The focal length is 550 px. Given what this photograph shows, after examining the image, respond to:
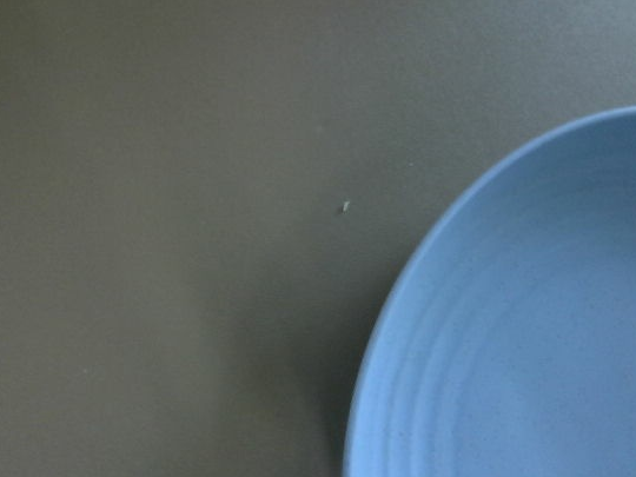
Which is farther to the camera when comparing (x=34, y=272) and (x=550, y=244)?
(x=550, y=244)

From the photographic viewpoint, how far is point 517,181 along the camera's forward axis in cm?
18.9

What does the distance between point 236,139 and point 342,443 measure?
10.4 centimetres

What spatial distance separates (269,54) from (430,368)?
0.12m

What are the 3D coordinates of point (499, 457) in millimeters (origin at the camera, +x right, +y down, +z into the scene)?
(61, 73, 182)

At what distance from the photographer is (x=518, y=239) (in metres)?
0.19

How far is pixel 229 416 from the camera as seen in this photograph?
170 mm

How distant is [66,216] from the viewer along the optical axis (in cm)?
16.6

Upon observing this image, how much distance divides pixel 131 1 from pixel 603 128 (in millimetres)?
163

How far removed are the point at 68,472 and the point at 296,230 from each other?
0.328 feet

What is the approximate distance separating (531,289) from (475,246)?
2.6 cm

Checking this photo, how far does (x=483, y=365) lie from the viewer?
18.3 cm

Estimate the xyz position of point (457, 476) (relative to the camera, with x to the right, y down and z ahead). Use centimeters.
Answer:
(4.5, 7.7, 17.8)

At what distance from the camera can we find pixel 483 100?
19.6 centimetres

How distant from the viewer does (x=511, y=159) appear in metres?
0.19

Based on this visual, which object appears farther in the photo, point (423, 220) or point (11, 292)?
point (423, 220)

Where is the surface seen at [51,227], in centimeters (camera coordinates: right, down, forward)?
(-8.0, -0.3, 16.4)

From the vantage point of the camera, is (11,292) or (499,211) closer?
(11,292)

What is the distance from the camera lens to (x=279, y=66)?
18.2 cm

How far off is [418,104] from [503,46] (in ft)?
0.13

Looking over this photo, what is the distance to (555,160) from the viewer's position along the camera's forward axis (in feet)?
0.62
